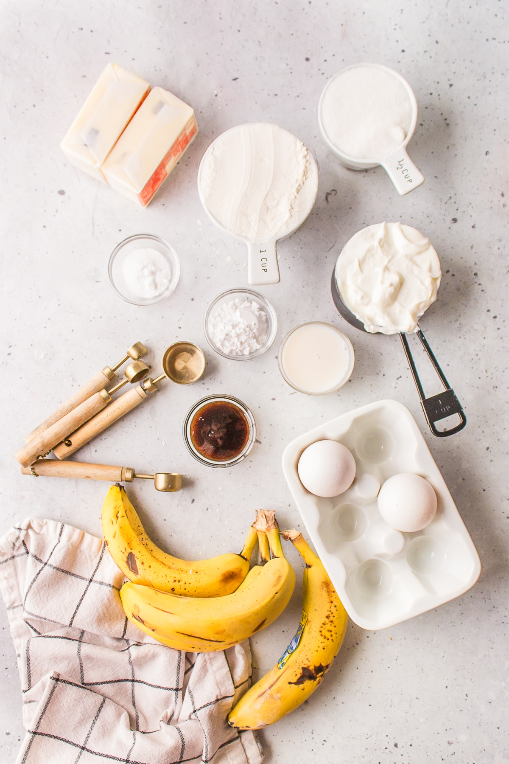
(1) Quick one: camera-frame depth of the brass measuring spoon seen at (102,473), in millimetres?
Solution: 451mm
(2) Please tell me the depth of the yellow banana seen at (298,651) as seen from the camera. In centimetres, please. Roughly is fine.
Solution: 43cm
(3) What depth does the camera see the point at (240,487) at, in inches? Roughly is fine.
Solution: 19in
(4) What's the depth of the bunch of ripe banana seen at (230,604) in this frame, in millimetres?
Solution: 407mm
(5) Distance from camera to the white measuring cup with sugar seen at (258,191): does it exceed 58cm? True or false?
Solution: false
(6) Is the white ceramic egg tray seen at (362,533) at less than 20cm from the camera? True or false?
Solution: false
